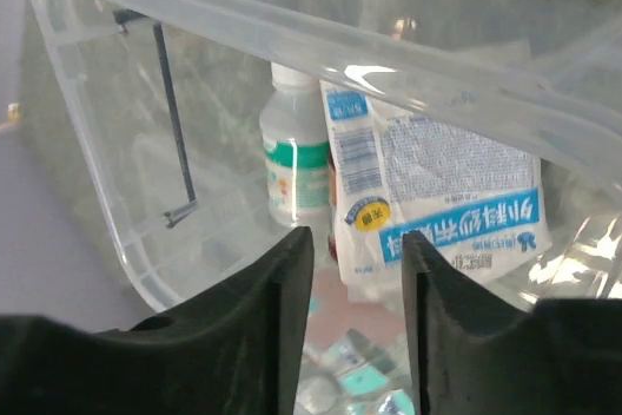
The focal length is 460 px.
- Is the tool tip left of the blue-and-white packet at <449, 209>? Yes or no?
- yes
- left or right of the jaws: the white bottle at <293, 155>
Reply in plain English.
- For alignment with the white bottle at <293, 155>, the direction of travel is left.
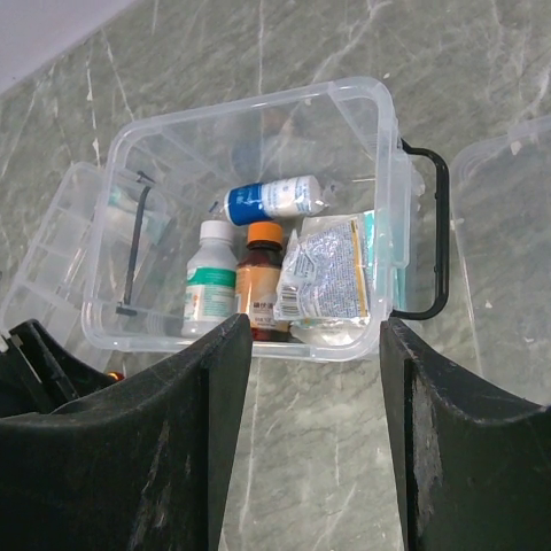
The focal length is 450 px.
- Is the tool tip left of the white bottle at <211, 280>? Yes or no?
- no
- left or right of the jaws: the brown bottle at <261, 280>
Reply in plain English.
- For alignment with the brown bottle at <261, 280>, the direction of travel is left.
